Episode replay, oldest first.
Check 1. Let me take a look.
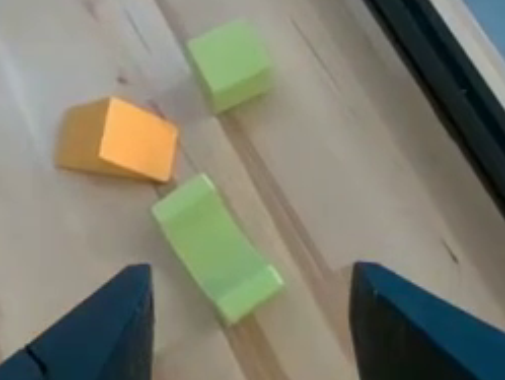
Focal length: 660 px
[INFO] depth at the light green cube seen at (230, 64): 30.5 cm
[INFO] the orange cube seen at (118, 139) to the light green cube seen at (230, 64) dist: 6.2 cm
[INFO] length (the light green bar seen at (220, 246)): 6.2 cm
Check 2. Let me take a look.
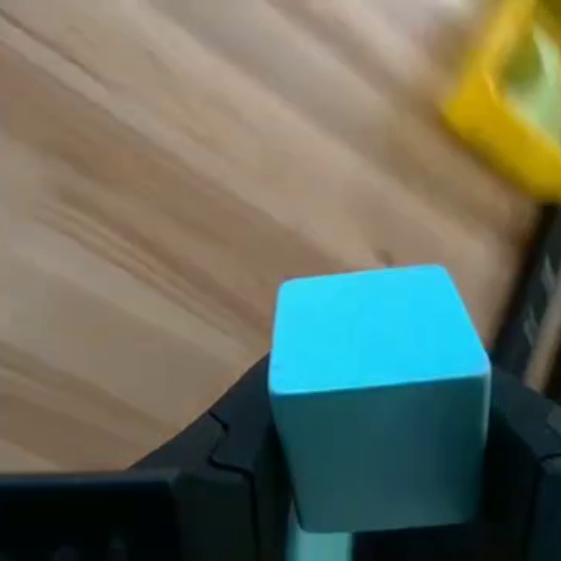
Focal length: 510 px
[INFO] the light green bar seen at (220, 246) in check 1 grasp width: 3.1 cm
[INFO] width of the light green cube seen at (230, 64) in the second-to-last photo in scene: 3.4 cm
